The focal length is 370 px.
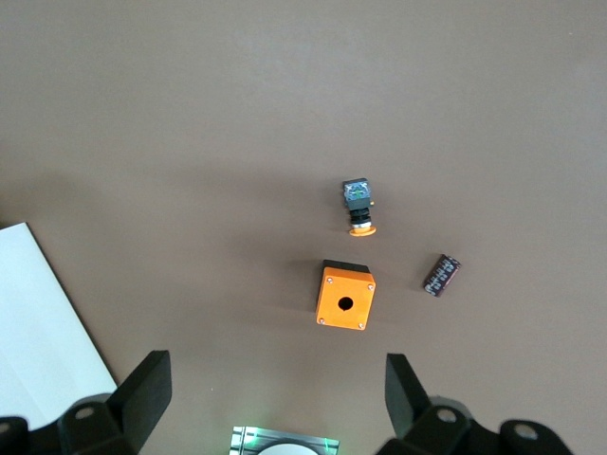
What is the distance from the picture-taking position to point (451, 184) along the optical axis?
53.3 cm

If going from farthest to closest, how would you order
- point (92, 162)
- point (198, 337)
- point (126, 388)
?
point (198, 337) > point (92, 162) > point (126, 388)

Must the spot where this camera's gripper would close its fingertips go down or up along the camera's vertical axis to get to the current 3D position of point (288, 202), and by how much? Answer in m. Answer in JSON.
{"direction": "up", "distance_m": 0.099}

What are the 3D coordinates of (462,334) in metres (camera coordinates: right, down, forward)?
(0.260, 0.175, 0.606)

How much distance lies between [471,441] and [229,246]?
0.491 m

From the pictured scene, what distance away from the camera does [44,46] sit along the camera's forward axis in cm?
48.1

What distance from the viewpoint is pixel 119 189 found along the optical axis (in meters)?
0.536

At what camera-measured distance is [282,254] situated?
1.856ft

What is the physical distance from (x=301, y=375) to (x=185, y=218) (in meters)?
0.329

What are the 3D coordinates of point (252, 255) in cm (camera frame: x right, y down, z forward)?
(-8.2, 4.1, 56.6)

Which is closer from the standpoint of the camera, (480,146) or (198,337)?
(480,146)

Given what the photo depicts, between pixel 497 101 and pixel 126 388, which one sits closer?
pixel 126 388

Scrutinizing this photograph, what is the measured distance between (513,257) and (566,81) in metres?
0.257

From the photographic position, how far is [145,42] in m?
0.479

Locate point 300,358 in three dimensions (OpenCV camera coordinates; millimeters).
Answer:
(-10, 220, 621)

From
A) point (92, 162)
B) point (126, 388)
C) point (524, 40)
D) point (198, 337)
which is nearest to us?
point (126, 388)

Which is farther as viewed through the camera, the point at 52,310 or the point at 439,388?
the point at 439,388

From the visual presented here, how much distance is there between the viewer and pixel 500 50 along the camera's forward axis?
48.0 centimetres

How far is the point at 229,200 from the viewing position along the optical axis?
0.541 meters

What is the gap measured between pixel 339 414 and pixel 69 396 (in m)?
0.434

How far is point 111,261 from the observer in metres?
0.570

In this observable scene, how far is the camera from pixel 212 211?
54.6cm

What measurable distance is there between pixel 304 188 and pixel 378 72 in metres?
0.186

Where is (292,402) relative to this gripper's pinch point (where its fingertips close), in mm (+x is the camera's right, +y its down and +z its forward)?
(-13, 248, 483)

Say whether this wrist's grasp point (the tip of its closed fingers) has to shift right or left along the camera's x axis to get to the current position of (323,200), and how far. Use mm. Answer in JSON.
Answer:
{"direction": "right", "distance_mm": 37}

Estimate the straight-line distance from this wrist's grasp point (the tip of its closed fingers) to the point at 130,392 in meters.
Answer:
0.066

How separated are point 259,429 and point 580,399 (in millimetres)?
574
